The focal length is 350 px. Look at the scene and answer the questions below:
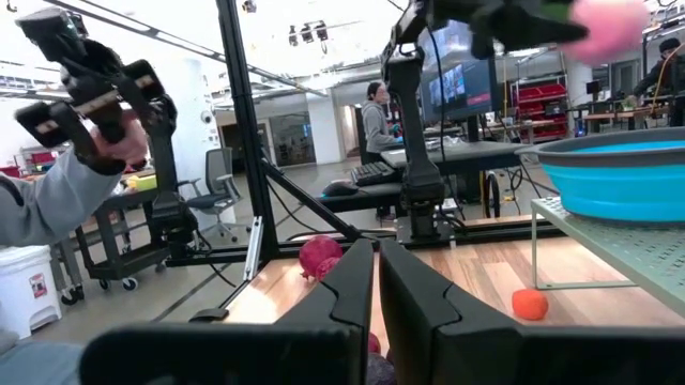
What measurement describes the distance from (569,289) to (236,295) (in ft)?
1.797

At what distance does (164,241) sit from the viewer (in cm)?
86.1

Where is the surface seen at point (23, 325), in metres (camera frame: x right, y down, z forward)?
(-2.248, 0.922, 2.426)

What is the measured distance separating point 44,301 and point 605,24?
3472 millimetres

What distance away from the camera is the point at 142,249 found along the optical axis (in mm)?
3405

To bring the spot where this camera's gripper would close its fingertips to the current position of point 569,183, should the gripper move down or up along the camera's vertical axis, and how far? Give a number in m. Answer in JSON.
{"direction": "up", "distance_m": 0.030}

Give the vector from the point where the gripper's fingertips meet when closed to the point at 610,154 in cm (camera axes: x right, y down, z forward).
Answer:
(23.1, -5.5, 20.2)

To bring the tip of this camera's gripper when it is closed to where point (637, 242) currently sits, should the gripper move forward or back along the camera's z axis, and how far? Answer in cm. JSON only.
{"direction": "forward", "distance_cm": 20.0}

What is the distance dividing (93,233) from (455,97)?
3416mm

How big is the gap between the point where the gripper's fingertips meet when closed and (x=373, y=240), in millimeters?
651

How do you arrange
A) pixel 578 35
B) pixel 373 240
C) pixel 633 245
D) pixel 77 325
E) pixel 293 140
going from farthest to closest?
pixel 293 140
pixel 77 325
pixel 373 240
pixel 578 35
pixel 633 245

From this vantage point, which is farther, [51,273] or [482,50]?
[51,273]

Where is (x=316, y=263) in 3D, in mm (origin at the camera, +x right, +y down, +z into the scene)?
(-49, 126, 635)

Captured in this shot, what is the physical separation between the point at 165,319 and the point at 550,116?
5.137 metres

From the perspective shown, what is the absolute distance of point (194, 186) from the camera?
3.820m

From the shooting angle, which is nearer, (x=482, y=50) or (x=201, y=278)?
(x=482, y=50)

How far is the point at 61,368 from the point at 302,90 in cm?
499.8

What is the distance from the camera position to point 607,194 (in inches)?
13.11

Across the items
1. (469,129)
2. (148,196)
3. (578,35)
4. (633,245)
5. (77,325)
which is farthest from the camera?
(148,196)

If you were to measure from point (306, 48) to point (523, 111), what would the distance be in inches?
126.18

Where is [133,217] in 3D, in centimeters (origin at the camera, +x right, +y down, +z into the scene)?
(-226.5, 25.0, 373.1)

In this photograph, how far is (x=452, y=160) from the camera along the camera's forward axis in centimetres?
110.5

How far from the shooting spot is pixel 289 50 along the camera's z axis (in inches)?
199.21

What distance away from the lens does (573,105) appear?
15.397 feet

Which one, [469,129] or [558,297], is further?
[469,129]

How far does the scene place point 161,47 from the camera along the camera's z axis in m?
4.174

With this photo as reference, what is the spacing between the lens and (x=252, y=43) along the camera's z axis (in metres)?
5.022
